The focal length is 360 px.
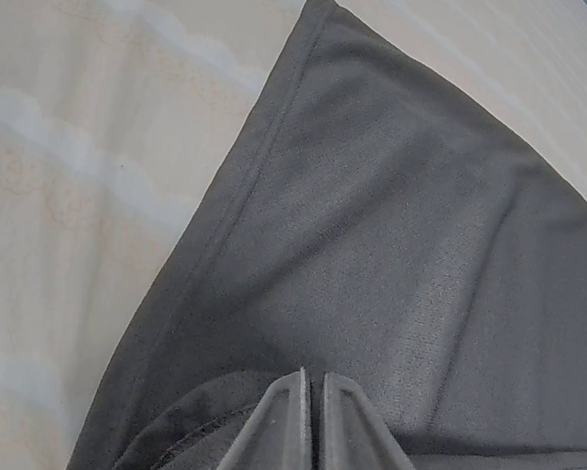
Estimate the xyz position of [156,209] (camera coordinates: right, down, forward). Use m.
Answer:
(-0.052, -0.009, 0.132)

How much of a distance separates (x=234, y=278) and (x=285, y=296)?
0.022 meters

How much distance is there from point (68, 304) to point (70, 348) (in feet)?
0.048

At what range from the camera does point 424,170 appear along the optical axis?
0.197 metres

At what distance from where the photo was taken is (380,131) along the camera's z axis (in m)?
0.190

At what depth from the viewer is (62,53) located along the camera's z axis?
127 mm

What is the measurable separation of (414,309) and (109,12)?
0.203 m

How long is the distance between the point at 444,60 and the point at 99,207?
0.850 feet

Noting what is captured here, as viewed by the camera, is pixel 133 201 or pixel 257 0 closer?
pixel 133 201

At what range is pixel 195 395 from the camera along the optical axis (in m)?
0.120

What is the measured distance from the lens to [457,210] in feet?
0.659

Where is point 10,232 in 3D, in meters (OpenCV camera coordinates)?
(-0.097, 0.001, 0.107)

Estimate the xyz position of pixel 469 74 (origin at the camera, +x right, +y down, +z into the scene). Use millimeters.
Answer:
(145, -131, 259)

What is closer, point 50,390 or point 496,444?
point 50,390

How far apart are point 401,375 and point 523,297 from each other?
0.389ft

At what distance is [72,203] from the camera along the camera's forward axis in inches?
4.66

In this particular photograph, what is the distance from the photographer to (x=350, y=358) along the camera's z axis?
14.9 cm

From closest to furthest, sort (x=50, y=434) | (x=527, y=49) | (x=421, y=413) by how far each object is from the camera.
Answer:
(x=50, y=434), (x=421, y=413), (x=527, y=49)

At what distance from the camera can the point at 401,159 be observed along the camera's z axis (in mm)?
192

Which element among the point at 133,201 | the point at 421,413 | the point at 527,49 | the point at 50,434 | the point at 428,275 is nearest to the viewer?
the point at 50,434

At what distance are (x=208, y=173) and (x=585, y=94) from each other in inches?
22.83

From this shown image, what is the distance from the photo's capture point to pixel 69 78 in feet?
0.416

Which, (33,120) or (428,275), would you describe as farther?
(428,275)
